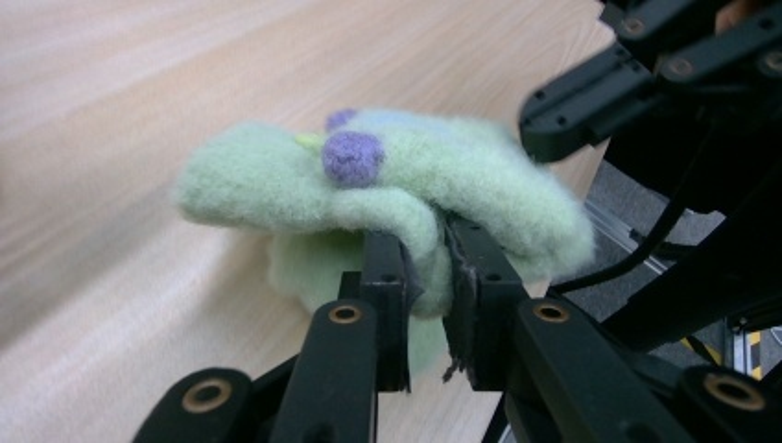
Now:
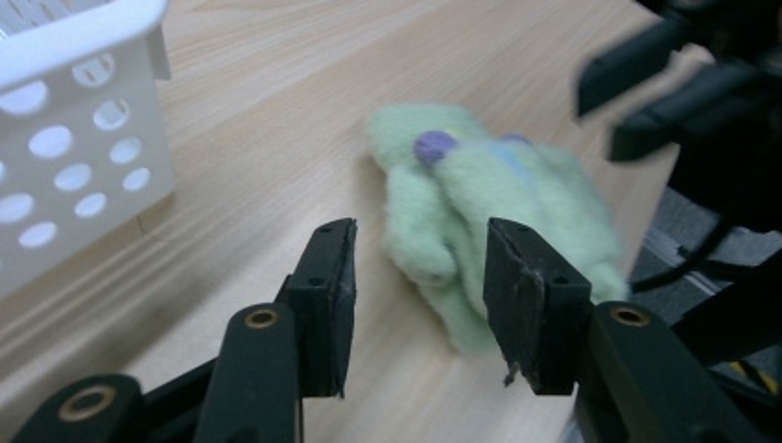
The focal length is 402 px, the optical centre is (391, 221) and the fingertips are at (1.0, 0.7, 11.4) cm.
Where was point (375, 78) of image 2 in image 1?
[279, 57]
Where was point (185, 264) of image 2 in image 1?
[10, 281]
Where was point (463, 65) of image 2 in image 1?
[383, 44]
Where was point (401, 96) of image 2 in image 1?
[308, 77]
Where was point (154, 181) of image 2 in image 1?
out of view
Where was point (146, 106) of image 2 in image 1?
out of view
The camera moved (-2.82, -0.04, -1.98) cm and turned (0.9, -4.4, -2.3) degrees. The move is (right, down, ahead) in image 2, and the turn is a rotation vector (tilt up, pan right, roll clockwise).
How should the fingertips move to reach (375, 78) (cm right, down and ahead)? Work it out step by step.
Same point in image 1: (279, 57)
Lens distortion: small
Without the rotation = (279, 57) rotated by (-0.9, 4.4, 2.3) degrees = (319, 63)
Disparity in x = 319 − 375 = -56 px
Pixels from centre = 319 − 391 = -72 px
Depth = (focal length × move right − pixels from centre × move ahead) / disparity = (402 × (-2.82) − (-72) × (-1.98)) / (-56) = (-1133.64 − 142.56) / (-56) = -1276.2 / (-56) = 22.8 cm
Right of the camera = (x − centre x) × depth / focal length = (375 − 391) × 22.8 / 402 = -0.9 cm
Down from the camera = (y − centre y) × depth / focal length = (78 − 221) × 22.8 / 402 = -8.1 cm
From the fingertips = (right, down, depth) − fingertips = (-0.9, -8.1, 22.8) − (1.0, 0.7, 11.4) = (-1.9, -8.8, 11.4) cm
Would closing now pinch that exact spot? no
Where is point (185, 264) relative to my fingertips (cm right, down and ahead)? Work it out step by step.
Same point in image 1: (10, 281)
Lens distortion: small
Without the rotation = (10, 281) rotated by (-0.9, 4.4, 2.3) degrees = (62, 270)
Disparity in x = 62 − 185 = -123 px
Pixels from centre = 62 − 391 = -329 px
Depth = (focal length × move right − pixels from centre × move ahead) / disparity = (402 × (-2.82) − (-329) × (-1.98)) / (-123) = (-1133.64 − 651.42) / (-123) = -1785.06 / (-123) = 14.5 cm
Right of the camera = (x − centre x) × depth / focal length = (185 − 391) × 14.5 / 402 = -7.4 cm
Down from the camera = (y − centre y) × depth / focal length = (264 − 221) × 14.5 / 402 = 1.6 cm
From the fingertips = (right, down, depth) − fingertips = (-7.4, 1.6, 14.5) − (1.0, 0.7, 11.4) = (-8.4, 0.9, 3.1) cm
Would closing now pinch that exact spot? no
